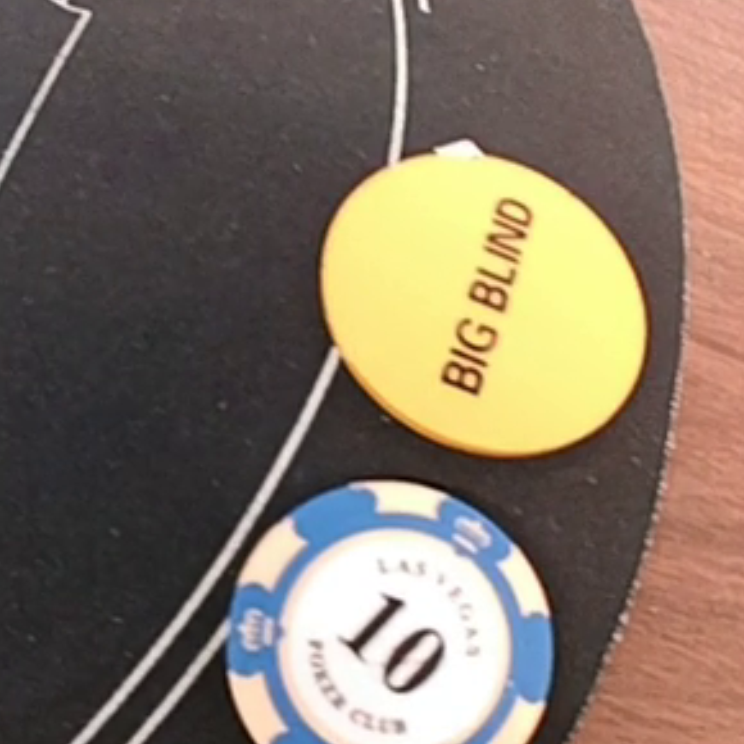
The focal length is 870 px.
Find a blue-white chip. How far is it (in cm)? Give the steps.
Position in the image: (391, 629)
Opposite edges: (229, 646), (552, 646)
Size in the image = 552 - 229 = 323 px
Real size ~ 3.9 cm
Depth = focal length * real size / size in the image = 870 * 3.9 / 323 = 10.5 cm
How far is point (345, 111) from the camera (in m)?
0.13
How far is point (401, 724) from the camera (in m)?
0.10
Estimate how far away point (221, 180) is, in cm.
12.5
